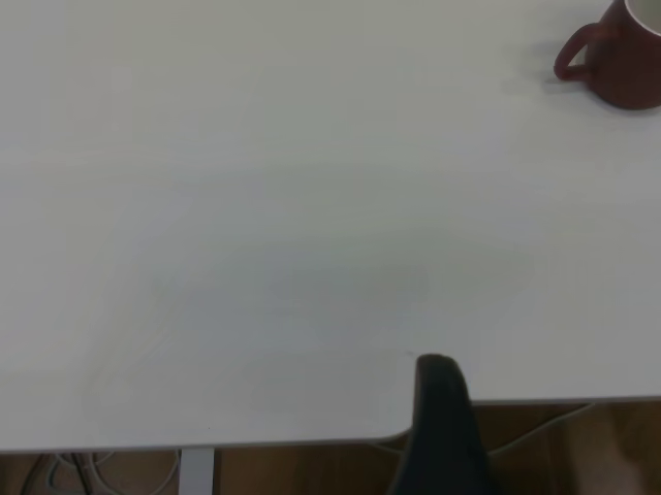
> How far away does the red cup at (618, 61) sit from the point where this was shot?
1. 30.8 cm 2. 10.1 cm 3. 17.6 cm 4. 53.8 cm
4
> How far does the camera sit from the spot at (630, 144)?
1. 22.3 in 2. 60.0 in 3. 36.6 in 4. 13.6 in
1
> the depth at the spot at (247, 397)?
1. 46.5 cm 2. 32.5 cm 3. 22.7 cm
1
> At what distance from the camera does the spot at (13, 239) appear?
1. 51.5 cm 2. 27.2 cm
1
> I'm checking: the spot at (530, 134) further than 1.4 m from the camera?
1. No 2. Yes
1
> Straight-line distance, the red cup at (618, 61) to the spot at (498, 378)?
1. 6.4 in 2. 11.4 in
2
